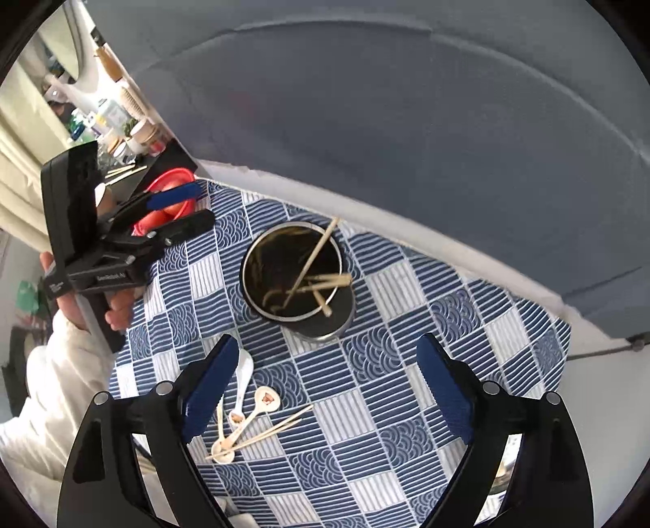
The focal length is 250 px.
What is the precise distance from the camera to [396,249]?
384 mm

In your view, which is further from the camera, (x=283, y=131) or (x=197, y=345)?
(x=197, y=345)

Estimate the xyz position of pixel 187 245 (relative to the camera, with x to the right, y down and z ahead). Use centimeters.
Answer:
(-28.0, -5.1, 45.7)

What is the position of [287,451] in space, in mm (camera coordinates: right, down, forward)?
(-56, 278, 308)

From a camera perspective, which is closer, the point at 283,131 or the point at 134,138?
the point at 283,131

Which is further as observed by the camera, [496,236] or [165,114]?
[165,114]

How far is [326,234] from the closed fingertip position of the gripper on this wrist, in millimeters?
127

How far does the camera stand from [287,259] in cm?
28.2

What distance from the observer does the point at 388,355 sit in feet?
1.108

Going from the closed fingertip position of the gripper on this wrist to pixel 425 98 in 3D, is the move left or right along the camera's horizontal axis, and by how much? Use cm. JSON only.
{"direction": "right", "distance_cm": 9.2}

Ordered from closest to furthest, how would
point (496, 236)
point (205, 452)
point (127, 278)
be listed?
point (127, 278) → point (496, 236) → point (205, 452)

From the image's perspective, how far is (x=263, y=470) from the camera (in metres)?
0.298

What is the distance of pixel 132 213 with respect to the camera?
0.597ft

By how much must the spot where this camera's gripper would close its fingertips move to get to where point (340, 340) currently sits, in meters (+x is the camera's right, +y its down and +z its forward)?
(0.024, 0.065, 0.226)

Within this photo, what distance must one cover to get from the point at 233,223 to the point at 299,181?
149mm

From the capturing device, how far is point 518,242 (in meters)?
0.271

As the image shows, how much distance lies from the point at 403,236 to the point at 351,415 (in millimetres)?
291

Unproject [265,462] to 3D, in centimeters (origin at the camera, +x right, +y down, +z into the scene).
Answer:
(-9.2, 30.5, 30.3)

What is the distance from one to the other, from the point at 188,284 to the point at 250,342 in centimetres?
17.3

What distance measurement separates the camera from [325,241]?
238 millimetres

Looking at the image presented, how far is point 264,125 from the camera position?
0.329m

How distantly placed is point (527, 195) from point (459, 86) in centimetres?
14.2

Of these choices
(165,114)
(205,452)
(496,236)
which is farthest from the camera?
(165,114)

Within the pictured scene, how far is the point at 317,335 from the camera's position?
0.336 meters

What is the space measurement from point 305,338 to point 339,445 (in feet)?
0.575

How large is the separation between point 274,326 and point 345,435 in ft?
0.657

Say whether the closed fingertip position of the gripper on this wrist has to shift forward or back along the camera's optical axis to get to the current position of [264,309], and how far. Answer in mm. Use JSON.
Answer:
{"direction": "forward", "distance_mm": 102}
